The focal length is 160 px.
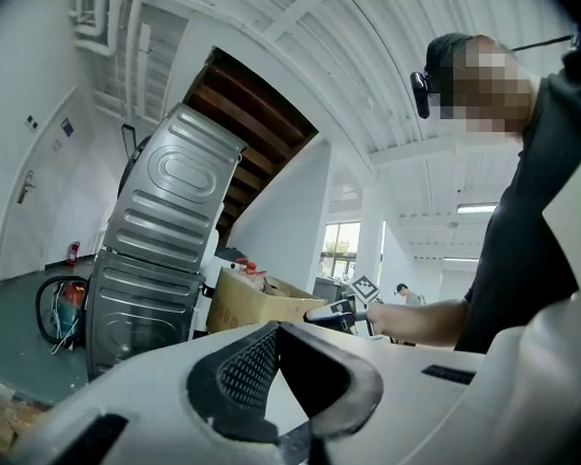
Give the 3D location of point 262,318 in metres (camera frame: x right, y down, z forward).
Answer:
(-0.127, 0.404, 0.691)

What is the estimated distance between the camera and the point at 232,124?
1416mm

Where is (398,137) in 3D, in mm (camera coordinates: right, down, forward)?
(1254, -1089, 1557)

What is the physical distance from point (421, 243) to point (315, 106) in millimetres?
4987

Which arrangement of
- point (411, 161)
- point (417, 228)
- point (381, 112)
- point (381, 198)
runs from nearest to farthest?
point (381, 112), point (411, 161), point (381, 198), point (417, 228)

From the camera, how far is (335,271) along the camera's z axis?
400.9 centimetres

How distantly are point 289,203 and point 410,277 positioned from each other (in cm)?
552.7

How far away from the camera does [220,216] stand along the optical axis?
2.340 m

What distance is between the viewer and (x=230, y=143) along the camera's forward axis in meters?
0.874

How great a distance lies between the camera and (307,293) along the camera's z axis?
1.176 metres

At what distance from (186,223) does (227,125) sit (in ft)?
4.281

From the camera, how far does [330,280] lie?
1653mm

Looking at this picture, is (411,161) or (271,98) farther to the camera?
(411,161)

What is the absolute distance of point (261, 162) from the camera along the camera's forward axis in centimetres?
183.1

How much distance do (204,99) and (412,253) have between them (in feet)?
20.769

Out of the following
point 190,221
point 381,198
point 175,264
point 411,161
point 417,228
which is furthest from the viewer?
point 417,228

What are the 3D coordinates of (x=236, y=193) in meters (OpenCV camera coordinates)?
(-0.723, -0.533, 2.099)

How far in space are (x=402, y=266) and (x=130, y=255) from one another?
20.309 feet

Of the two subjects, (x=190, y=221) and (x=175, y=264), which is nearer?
(x=175, y=264)

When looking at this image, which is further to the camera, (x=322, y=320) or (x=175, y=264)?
(x=175, y=264)

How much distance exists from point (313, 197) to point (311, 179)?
23.1 centimetres

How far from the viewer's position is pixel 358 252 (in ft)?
6.396

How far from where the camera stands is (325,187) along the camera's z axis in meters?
1.488
